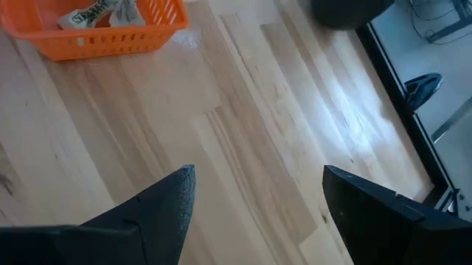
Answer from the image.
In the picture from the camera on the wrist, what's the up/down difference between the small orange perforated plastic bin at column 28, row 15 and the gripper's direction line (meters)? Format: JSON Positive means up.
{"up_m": 0.075}

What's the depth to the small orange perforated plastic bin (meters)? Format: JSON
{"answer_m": 0.168}

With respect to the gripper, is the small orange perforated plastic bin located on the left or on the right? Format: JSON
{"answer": "left"}

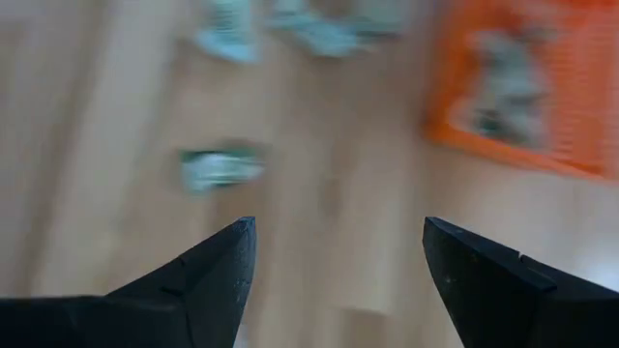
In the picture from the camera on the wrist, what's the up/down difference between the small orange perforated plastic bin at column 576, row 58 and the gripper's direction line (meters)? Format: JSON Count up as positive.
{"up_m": 0.056}

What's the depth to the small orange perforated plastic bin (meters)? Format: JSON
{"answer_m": 0.236}

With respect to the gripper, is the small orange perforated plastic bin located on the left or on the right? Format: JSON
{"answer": "right"}

